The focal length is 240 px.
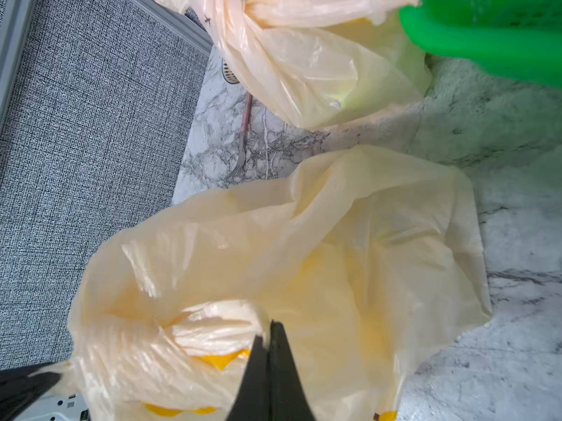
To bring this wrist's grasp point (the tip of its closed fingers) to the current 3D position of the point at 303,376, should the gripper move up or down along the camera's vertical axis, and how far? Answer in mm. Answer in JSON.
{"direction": "down", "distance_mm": 41}

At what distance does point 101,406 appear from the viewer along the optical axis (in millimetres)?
128

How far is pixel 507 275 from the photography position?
0.620 ft

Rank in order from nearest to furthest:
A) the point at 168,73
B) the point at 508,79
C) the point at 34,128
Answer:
the point at 508,79 → the point at 34,128 → the point at 168,73

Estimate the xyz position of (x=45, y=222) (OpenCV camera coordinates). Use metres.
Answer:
(-0.593, 0.028, 0.565)

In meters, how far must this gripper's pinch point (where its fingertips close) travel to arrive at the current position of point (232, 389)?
0.050

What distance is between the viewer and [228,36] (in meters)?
0.175

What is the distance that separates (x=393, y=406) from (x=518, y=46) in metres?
0.231

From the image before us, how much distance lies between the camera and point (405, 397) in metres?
0.219

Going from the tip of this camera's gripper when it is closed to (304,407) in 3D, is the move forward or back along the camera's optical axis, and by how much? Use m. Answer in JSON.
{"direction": "back", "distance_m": 0.036}

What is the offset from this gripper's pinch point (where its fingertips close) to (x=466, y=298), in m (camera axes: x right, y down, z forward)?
(0.150, 0.016, 0.098)

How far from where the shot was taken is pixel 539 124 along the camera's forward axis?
7.55 inches

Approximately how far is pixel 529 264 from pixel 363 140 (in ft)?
0.597

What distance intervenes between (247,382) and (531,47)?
8.10 inches

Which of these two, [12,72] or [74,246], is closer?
[12,72]

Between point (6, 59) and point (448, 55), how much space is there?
2.555 feet

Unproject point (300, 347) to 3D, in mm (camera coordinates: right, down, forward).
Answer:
(11, 76, 143)

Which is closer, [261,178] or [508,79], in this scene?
[508,79]

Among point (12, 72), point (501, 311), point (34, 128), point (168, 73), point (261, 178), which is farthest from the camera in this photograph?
point (168, 73)

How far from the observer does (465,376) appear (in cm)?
19.5

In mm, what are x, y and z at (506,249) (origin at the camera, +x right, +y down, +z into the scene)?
(175, 28, 192)

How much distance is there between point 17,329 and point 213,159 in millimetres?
630

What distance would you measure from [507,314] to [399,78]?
190 mm

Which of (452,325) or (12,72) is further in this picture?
(12,72)

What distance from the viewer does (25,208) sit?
537 millimetres

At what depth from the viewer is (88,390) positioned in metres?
0.129

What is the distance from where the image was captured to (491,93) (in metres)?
0.215
